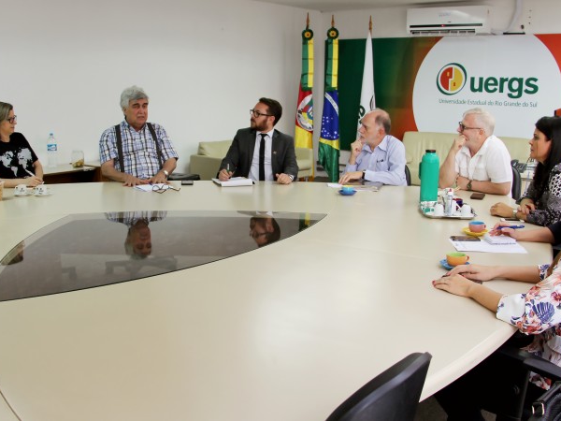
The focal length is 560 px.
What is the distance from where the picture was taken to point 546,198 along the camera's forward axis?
3140 millimetres

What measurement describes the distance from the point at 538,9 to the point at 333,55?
263 centimetres

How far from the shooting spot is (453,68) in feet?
25.0

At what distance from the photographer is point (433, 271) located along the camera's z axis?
2.19m

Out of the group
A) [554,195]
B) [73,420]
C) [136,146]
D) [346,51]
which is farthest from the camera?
[346,51]

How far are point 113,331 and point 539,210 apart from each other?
2398mm

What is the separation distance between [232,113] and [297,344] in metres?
6.11

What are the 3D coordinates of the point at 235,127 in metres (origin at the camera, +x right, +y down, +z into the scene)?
(-0.61, -1.11, 7.51)

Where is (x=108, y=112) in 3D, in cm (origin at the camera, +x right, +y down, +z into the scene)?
(-182, -104, 589)

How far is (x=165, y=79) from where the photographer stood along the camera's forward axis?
6.49 meters

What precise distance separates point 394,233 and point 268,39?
5.69 meters

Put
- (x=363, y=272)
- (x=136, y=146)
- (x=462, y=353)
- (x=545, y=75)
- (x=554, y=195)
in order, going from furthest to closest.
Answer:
(x=545, y=75)
(x=136, y=146)
(x=554, y=195)
(x=363, y=272)
(x=462, y=353)

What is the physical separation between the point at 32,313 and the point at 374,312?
43.3 inches

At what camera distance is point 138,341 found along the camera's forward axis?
1.59m

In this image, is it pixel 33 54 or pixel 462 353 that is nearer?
pixel 462 353

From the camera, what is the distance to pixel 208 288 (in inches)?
78.3

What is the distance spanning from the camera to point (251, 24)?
24.6ft

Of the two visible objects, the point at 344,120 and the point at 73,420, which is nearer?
the point at 73,420

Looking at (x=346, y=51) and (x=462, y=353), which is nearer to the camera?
(x=462, y=353)

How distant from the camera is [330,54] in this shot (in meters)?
8.10

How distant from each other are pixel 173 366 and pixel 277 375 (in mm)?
274

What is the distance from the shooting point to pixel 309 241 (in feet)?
8.47

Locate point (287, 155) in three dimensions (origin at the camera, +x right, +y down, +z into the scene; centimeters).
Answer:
(5, -44, 448)
